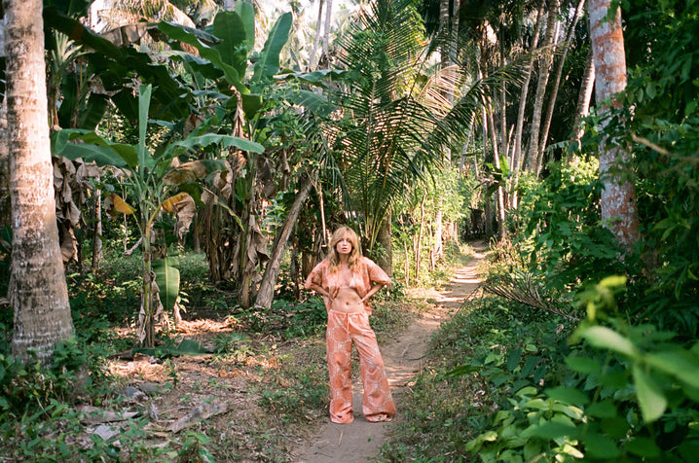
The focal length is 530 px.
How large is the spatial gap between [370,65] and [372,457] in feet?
20.9

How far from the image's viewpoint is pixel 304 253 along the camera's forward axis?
967cm

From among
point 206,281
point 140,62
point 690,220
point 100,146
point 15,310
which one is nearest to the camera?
point 690,220

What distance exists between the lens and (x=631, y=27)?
3.58m

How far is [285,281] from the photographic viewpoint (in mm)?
10037

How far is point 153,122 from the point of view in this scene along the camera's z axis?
8.04 m

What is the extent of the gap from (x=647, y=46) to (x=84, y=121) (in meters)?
7.90

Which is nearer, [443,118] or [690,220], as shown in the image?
[690,220]

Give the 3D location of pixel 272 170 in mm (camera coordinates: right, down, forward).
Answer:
(-1256, -987, 8640)

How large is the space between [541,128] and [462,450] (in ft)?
67.4

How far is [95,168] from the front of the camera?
7.71 m

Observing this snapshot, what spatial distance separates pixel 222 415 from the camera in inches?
191

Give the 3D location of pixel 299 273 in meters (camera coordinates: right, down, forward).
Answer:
(-0.91, 0.77, 9.64)

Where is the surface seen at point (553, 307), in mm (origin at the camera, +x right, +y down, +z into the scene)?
(1644, 616, 4283)

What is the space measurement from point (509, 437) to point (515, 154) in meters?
20.2

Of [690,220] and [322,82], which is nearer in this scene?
[690,220]

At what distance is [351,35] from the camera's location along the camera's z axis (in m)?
8.95

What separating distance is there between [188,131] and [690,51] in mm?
6396

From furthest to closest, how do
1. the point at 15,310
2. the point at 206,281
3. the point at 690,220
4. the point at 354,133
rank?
the point at 206,281 → the point at 354,133 → the point at 15,310 → the point at 690,220

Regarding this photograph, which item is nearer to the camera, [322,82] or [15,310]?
[15,310]

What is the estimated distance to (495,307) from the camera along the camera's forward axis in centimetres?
798

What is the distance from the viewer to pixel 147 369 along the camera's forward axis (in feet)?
19.0

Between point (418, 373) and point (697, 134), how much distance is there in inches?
197
